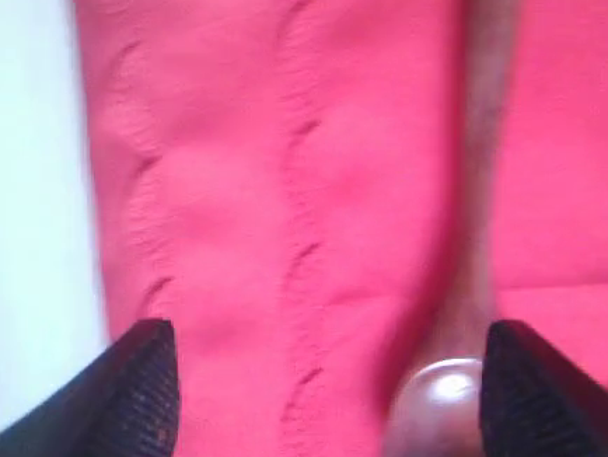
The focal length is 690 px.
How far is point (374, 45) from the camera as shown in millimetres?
196

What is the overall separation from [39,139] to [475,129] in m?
0.13

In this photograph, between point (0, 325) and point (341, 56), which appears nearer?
point (341, 56)

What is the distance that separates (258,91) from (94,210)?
0.06 m

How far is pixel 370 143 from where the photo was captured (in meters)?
0.20

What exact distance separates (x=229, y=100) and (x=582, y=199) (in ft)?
0.34

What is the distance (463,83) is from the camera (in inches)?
7.59

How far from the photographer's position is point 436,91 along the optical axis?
0.20 meters

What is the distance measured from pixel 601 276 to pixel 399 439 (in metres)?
0.07

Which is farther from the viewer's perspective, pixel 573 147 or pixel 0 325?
pixel 0 325

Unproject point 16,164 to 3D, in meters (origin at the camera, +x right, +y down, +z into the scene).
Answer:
(-0.088, -0.020, 0.215)

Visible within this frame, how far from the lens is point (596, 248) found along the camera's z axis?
19.3 centimetres

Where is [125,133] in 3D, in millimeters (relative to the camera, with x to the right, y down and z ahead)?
(-53, -28, 206)

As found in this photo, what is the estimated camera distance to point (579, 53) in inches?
7.47

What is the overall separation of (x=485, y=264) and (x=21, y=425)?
0.14 metres

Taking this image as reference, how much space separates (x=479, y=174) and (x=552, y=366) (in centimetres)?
9.9

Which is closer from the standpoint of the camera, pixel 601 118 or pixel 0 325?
pixel 601 118

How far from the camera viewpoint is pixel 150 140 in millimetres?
205

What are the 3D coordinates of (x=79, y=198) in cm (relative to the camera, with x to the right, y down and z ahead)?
(-6.8, -0.9, 21.3)

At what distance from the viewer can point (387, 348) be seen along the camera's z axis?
0.665 feet

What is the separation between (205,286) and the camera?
0.21 metres
